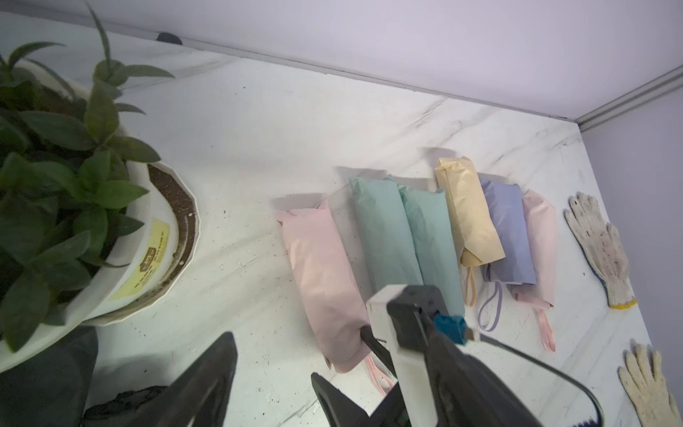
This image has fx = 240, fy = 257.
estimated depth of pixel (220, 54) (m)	0.342
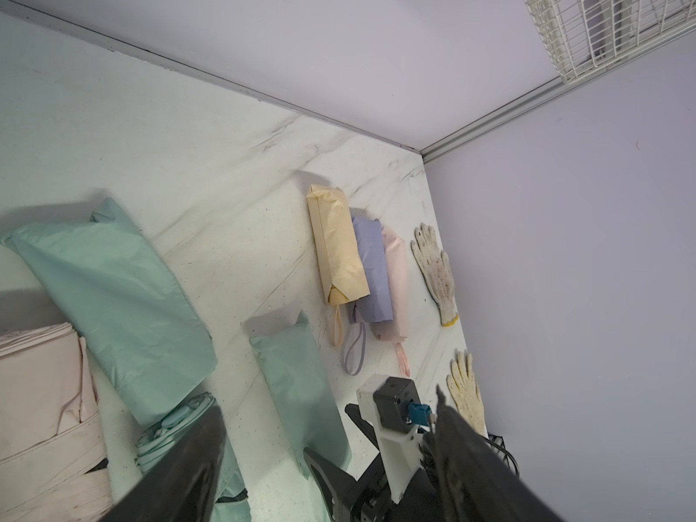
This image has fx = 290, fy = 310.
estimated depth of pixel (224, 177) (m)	0.352
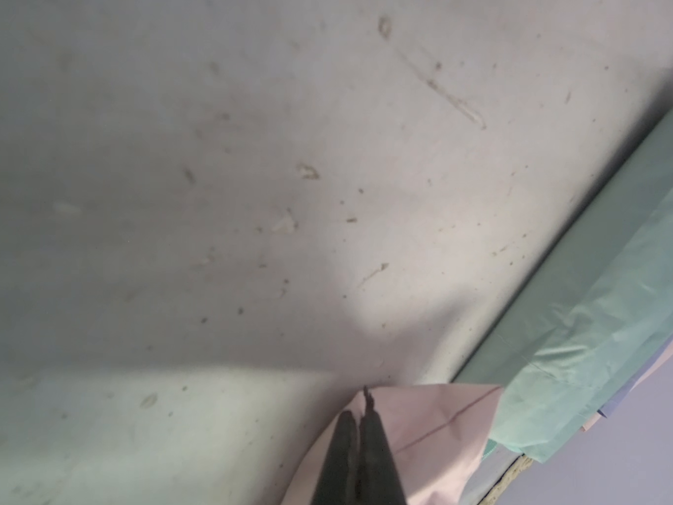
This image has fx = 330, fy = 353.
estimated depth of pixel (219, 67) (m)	0.047
